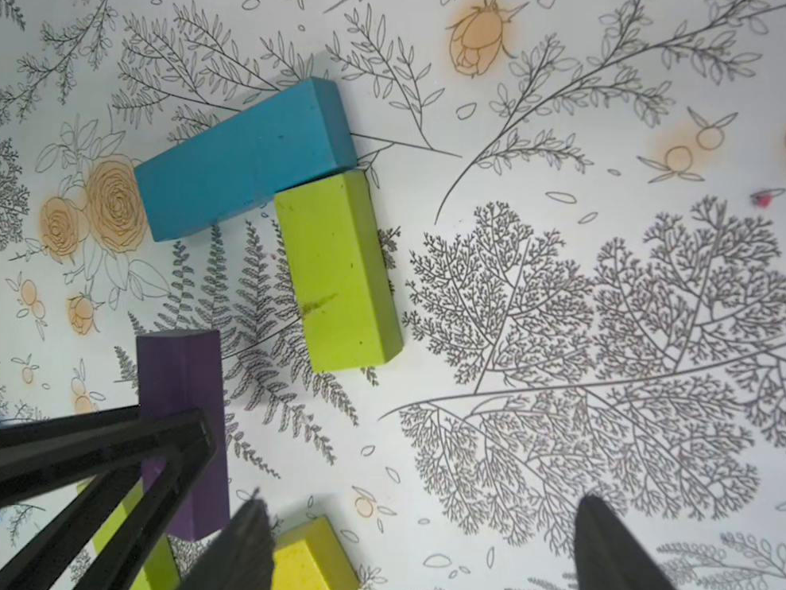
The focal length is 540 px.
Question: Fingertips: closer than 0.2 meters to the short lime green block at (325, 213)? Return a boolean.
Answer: True

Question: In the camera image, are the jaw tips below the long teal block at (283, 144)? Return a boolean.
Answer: True.

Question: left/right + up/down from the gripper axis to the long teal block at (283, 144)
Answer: Move the gripper 4.6 centimeters to the left and 2.9 centimeters up.

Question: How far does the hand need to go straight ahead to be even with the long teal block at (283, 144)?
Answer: Roughly 10.9 centimeters.

